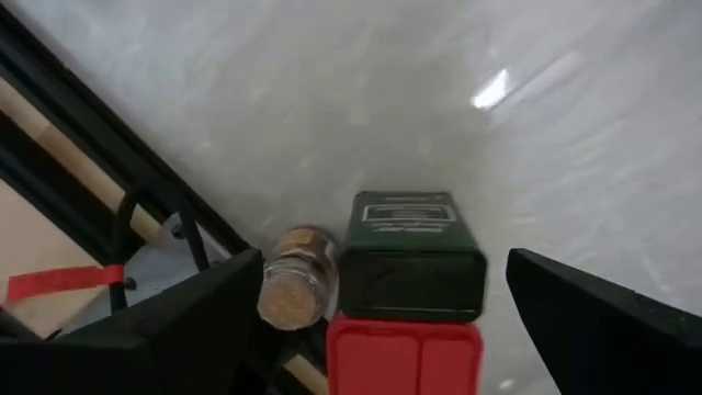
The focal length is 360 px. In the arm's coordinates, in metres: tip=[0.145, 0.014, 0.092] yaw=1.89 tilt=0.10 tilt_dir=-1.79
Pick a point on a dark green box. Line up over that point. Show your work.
Dark green box: pixel (412, 267)
Going straight down, the gripper lands at: (387, 178)
Error right in the image: about 0.011 m
Error up in the image: about -0.017 m
Image right, in the arm's axes = (cos(yaw), sin(yaw)) = (cos(1.89), sin(1.89)) = (-0.314, 0.949)
Image up, in the arm's axes = (-sin(yaw), cos(yaw)) = (-0.949, -0.314)
Move = error right * image right + error up * image up = 0.011 * (-0.314, 0.949) + (-0.017) * (-0.949, -0.314) = (0.013, 0.016) m
Target = tip + move = (0.145, 0.014) + (0.013, 0.016) = (0.158, 0.030) m
Distance to move = sqrt(0.013^2 + 0.016^2) = 0.021 m
Already lined up (within 0.02 m)? 0.021 >= 0.02, so no
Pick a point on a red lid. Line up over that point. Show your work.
Red lid: pixel (398, 358)
Going straight down, the gripper lands at: (387, 178)
Error right in the image: about 0.007 m
Error up in the image: about -0.064 m
Image right, in the arm's axes = (cos(yaw), sin(yaw)) = (cos(1.89), sin(1.89)) = (-0.314, 0.949)
Image up, in the arm's axes = (-sin(yaw), cos(yaw)) = (-0.949, -0.314)
Move = error right * image right + error up * image up = 0.007 * (-0.314, 0.949) + (-0.064) * (-0.949, -0.314) = (0.059, 0.027) m
Target = tip + move = (0.145, 0.014) + (0.059, 0.027) = (0.204, 0.041) m
Distance to move = sqrt(0.059^2 + 0.027^2) = 0.065 m
Already lined up (within 0.02 m)? 0.065 >= 0.02, so no
